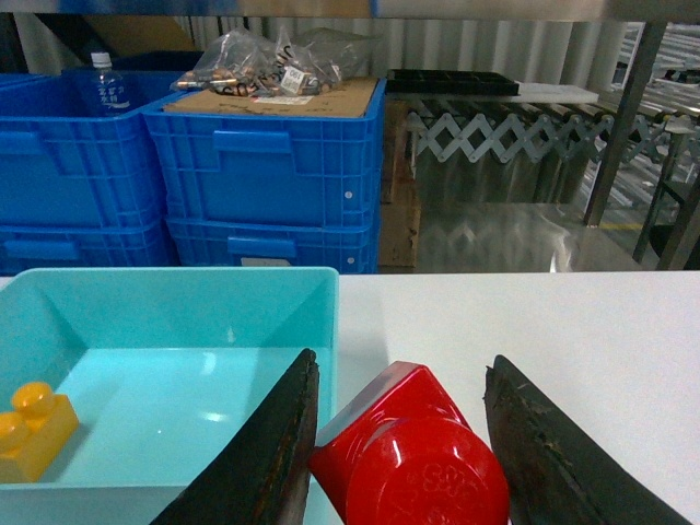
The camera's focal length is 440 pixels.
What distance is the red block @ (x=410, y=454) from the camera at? About 0.073 m.
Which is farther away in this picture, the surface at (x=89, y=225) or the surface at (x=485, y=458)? The surface at (x=89, y=225).
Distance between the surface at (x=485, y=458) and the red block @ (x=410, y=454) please About 0.013 m.
